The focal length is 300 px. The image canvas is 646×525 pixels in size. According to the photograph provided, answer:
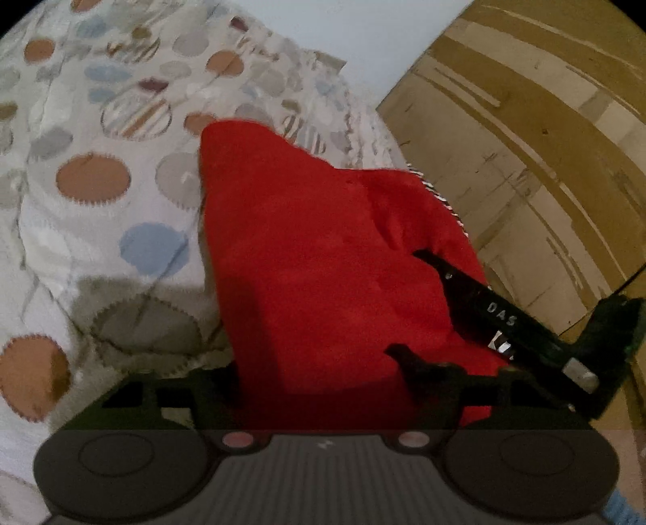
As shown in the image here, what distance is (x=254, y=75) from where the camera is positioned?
0.38 metres

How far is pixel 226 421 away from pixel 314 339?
60mm

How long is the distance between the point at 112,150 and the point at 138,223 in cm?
8.9

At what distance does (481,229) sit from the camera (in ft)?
2.79

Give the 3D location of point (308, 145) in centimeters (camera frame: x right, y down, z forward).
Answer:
(-2.6, -19.3, 40.2)

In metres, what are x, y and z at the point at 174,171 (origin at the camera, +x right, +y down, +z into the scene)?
(-0.129, -0.092, 0.219)

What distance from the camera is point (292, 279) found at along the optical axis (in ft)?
0.46

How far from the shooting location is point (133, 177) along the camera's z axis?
0.19 m

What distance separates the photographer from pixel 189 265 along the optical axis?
18.5 cm

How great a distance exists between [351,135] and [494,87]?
81.7 centimetres

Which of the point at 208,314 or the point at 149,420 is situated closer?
the point at 149,420

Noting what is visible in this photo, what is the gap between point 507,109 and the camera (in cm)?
78.3

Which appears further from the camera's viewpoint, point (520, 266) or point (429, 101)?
point (429, 101)

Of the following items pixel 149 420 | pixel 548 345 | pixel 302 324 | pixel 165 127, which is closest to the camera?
pixel 149 420

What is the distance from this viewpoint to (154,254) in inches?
6.72

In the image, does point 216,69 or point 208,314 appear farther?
point 216,69

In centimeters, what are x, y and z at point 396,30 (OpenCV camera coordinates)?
(33.5, -119.5, 103.8)

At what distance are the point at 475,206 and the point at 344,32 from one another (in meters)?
0.99

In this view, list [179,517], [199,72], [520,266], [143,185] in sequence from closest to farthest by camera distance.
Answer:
[179,517] < [143,185] < [199,72] < [520,266]

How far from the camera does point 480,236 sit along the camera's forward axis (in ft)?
2.79

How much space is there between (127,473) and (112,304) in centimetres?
12.9

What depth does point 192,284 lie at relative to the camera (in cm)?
17.9

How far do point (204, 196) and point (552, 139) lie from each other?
970 mm
